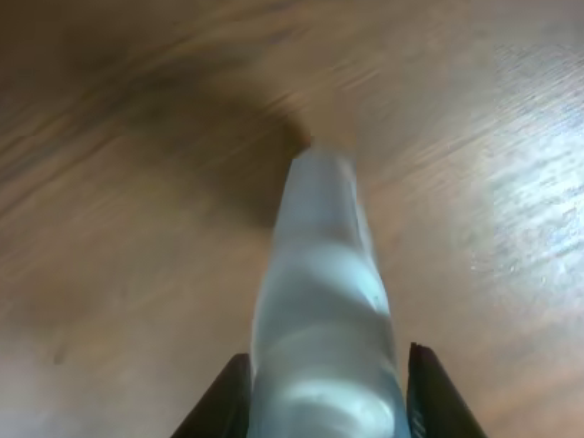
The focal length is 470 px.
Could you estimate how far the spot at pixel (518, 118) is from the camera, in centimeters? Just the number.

19.0

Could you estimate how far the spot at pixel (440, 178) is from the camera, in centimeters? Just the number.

20.2

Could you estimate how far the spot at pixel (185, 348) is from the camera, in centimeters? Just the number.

24.3

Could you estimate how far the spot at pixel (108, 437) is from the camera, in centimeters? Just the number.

27.1

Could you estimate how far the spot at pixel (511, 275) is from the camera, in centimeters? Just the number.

22.5

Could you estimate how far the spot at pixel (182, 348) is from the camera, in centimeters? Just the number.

24.3

